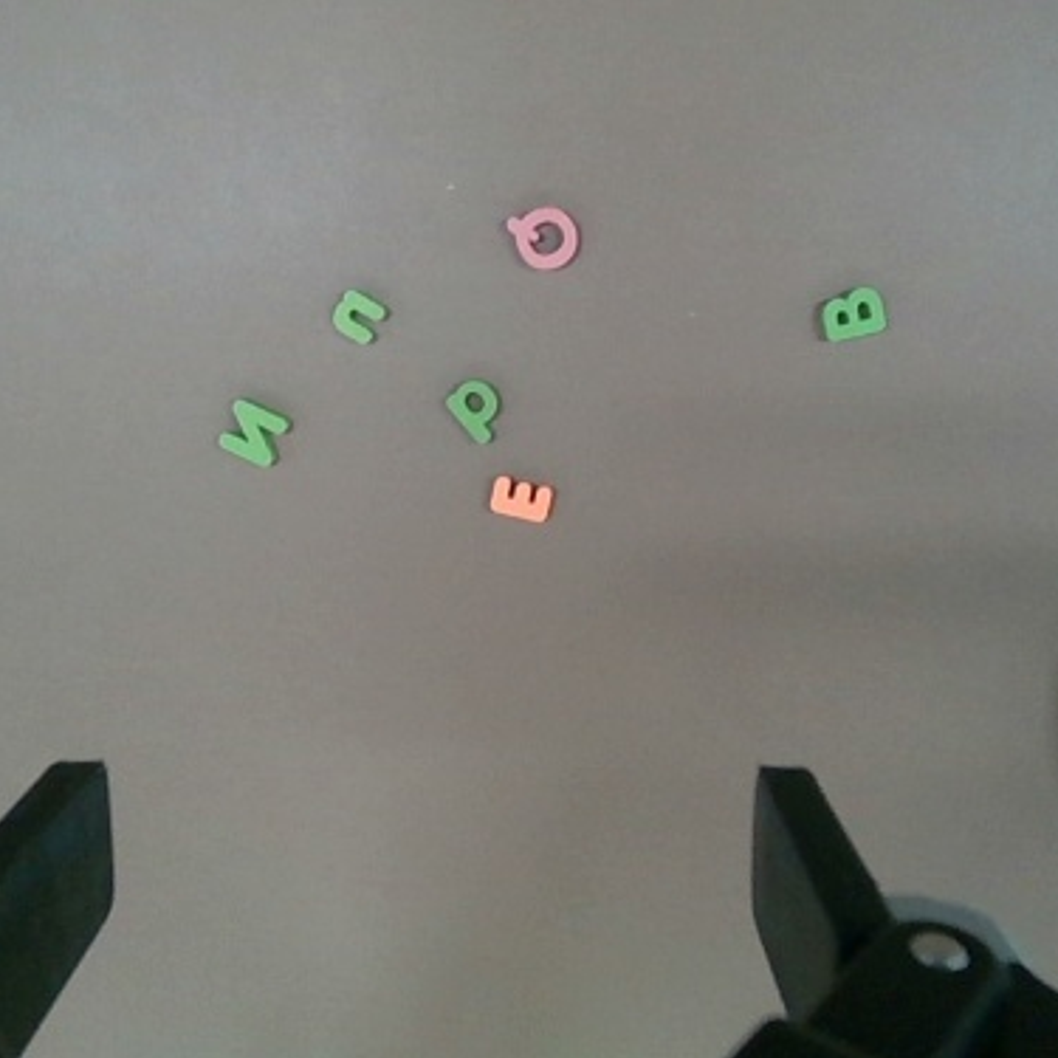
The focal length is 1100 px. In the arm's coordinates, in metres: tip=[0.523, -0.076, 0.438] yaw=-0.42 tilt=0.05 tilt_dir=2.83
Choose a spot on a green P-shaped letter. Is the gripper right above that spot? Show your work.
Green P-shaped letter: at (475, 404)
Where the gripper would land: (521, 451)
Gap right in the image ≈ -0.025 m
Gap up in the image ≈ 0.027 m
Image right, in the arm's axes = (cos(yaw), sin(yaw)) = (cos(-0.42), sin(-0.42)) = (0.913, -0.408)
Image up, in the arm's axes = (-sin(yaw), cos(yaw)) = (0.408, 0.913)
Move = gap right · image right + gap up · image up = -0.025 · (0.913, -0.408) + 0.027 · (0.408, 0.913) = (-0.012, 0.035) m
Target = tip + move = (0.523, -0.076) + (-0.012, 0.035) = (0.511, -0.041) m
Distance to move = √((-0.012)² + 0.035²) = 0.037 m
Lined up (within 0.02 m)? 0.037 ≥ 0.02, so no
